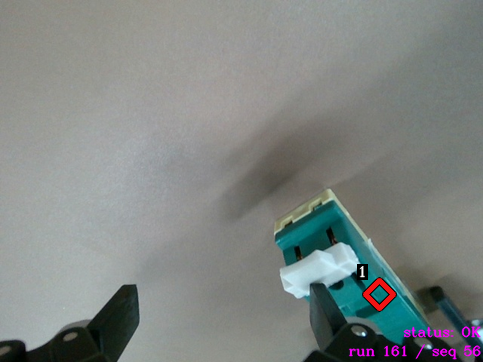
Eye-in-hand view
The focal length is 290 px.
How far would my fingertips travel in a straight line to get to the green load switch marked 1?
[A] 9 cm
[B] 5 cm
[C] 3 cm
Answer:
[A]
